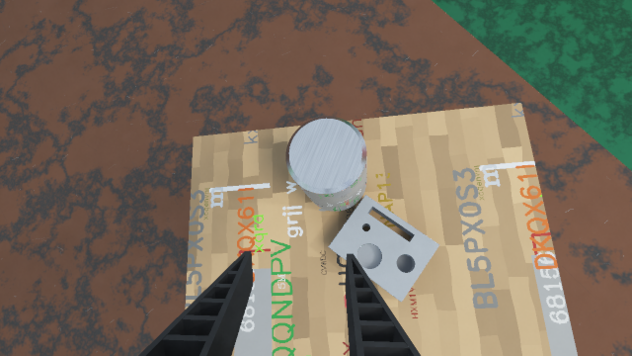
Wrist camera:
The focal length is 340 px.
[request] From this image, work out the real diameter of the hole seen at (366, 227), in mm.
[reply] 9
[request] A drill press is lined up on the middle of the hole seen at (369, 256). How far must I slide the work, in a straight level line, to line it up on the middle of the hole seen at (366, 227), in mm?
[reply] 30
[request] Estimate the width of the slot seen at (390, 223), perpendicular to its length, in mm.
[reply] 9
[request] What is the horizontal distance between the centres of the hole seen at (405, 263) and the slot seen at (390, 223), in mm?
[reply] 43
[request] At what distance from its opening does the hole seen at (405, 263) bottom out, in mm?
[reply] 20
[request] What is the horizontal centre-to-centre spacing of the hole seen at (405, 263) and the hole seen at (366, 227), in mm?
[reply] 54
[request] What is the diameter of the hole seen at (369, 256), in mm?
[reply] 27
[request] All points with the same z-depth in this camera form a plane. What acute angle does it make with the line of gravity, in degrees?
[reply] 74
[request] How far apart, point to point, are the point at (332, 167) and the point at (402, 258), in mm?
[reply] 146
